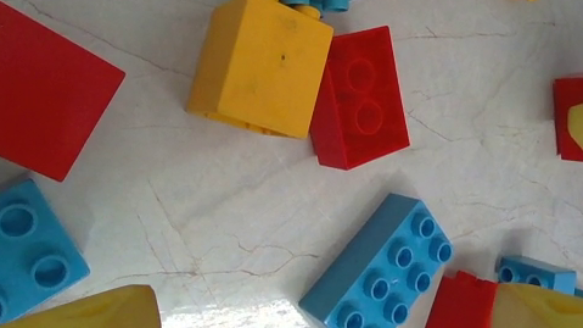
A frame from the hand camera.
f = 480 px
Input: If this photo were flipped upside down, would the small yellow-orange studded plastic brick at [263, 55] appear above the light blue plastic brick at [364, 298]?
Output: No.
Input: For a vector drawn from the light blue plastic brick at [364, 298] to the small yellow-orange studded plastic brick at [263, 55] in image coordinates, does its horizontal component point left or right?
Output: Left.
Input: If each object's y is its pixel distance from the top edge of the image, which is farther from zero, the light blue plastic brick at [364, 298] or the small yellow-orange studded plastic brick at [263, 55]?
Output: The light blue plastic brick.
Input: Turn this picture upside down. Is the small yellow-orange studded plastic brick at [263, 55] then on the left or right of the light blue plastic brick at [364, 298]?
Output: Right.
